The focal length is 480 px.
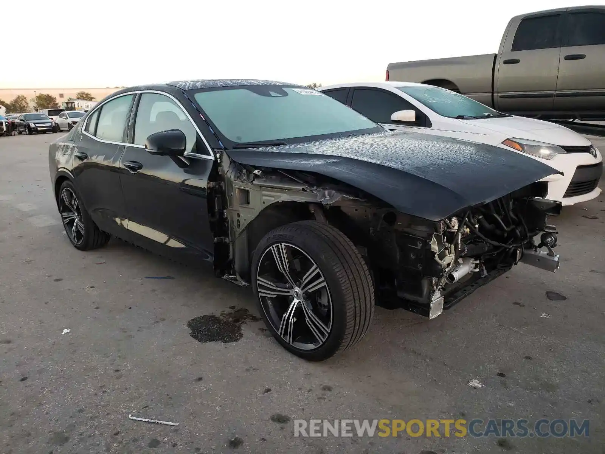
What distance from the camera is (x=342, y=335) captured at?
2625mm

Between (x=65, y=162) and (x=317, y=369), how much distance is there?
362 cm

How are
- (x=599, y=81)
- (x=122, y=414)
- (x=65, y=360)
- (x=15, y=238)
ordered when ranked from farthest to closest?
(x=599, y=81)
(x=15, y=238)
(x=65, y=360)
(x=122, y=414)

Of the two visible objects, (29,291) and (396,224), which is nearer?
(396,224)

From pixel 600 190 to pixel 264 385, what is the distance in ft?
16.8

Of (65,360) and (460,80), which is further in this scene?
(460,80)

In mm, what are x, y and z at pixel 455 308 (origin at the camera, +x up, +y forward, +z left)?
(-596, 3527, -1122)

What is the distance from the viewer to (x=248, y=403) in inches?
99.0

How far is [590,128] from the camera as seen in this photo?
8.10 meters

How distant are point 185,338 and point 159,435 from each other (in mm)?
954

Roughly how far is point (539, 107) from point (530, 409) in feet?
21.9

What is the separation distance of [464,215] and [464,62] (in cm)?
629

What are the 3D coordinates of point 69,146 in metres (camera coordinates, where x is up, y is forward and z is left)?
(0.82, 4.92, 2.38)

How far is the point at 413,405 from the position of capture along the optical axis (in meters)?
2.47

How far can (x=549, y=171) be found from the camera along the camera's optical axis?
3.17 meters

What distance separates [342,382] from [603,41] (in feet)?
23.6

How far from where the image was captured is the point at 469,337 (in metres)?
3.12

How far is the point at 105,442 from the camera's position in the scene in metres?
2.26

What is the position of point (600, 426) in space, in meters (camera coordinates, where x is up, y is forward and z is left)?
(-0.94, 2.26, -1.40)

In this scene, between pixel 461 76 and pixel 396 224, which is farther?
pixel 461 76

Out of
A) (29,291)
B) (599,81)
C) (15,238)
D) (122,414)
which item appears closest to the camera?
(122,414)

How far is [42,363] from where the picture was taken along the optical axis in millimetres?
2947

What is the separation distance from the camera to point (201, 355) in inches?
118
